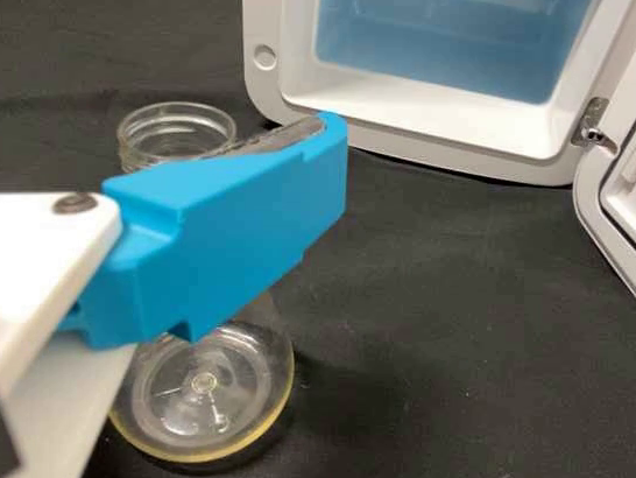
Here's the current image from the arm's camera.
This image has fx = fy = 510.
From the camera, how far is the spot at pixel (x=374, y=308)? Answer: 28.4 cm
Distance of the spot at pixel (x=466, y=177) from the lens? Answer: 38.3 cm
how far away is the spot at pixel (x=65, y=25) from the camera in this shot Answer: 55.6 cm
